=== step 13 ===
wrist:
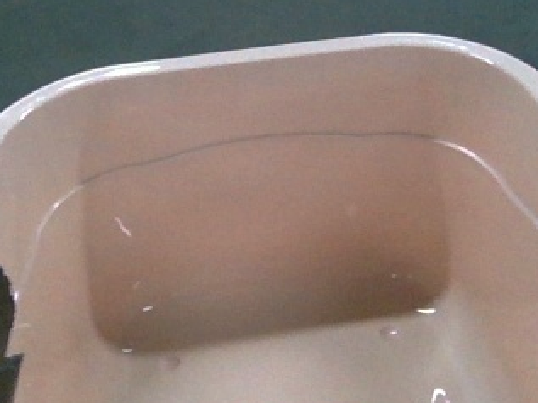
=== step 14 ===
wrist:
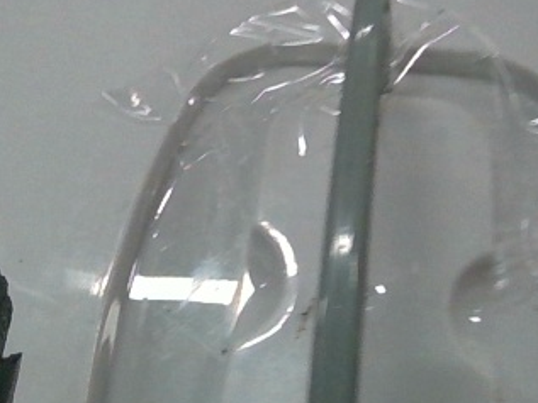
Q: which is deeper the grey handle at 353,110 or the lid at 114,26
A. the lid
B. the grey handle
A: A.
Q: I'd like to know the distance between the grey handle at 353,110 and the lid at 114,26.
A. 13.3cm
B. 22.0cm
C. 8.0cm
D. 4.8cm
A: C.
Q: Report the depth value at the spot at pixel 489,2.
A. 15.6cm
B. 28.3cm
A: A.
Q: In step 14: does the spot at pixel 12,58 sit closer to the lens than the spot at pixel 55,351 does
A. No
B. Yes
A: A.
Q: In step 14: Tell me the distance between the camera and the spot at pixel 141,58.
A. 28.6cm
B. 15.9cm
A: B.
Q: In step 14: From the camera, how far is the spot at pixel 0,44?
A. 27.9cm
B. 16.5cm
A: B.
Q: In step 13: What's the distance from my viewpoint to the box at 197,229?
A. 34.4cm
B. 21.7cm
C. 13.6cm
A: A.
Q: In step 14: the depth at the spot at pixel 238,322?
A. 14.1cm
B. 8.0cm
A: A.
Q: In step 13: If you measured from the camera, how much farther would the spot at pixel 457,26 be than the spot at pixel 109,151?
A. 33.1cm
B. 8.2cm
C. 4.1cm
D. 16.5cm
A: A.
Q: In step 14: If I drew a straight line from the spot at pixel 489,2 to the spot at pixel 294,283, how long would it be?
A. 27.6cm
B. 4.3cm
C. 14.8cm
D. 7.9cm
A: D.
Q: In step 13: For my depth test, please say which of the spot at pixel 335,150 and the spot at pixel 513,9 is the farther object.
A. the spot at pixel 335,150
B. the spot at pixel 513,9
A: B.
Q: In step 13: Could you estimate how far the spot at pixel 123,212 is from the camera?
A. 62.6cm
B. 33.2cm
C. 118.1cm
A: B.
